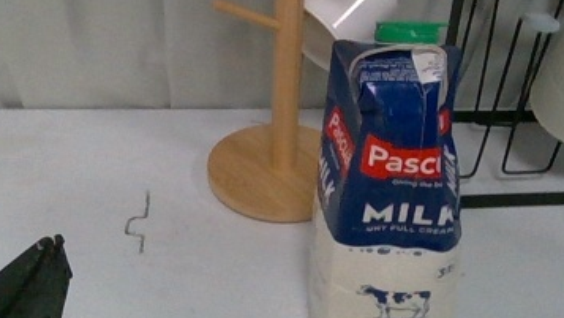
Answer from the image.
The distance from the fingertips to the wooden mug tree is 42 centimeters.
